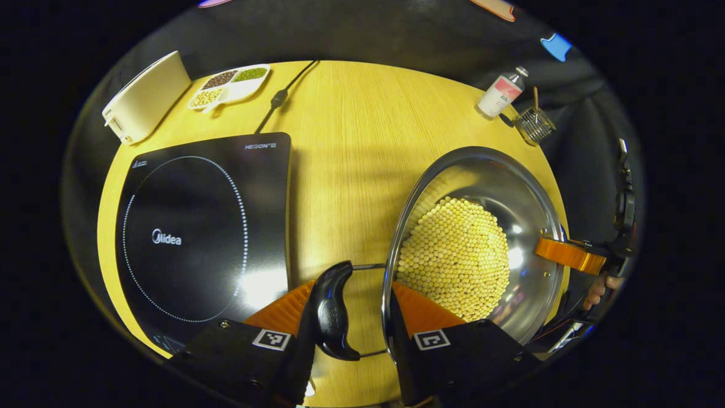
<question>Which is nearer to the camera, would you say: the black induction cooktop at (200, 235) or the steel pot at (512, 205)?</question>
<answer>The black induction cooktop.</answer>
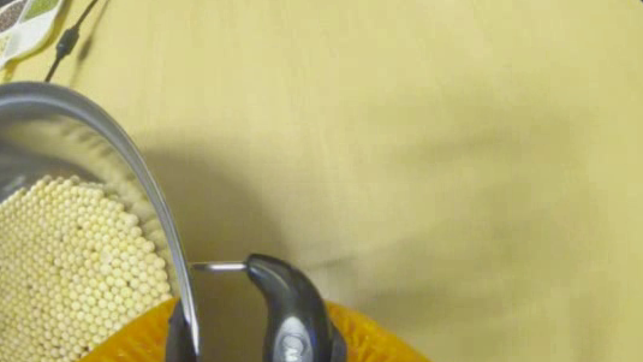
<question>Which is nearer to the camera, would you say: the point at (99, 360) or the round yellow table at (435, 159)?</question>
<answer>The point at (99, 360).</answer>
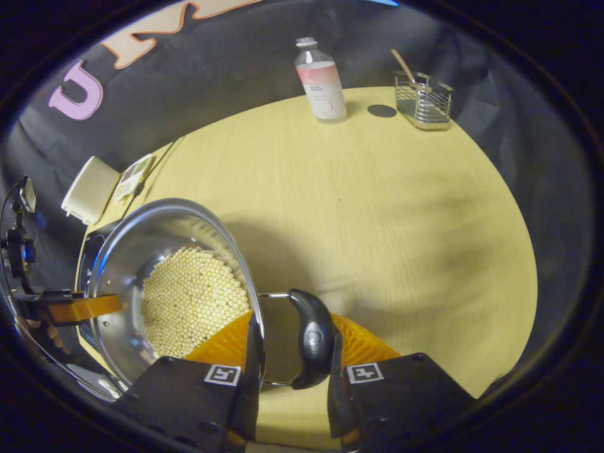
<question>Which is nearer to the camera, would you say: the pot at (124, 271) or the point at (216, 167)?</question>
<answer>The pot at (124, 271).</answer>
